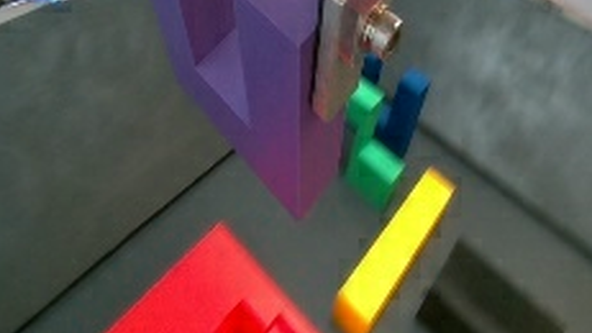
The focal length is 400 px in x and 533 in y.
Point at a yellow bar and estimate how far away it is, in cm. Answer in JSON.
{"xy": [372, 283], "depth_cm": 41.4}
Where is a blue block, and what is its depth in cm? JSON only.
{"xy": [395, 126], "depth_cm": 54.7}
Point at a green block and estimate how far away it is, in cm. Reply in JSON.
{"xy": [375, 170], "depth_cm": 50.1}
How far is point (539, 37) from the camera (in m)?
0.57
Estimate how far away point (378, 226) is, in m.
0.51
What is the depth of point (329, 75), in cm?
12.5
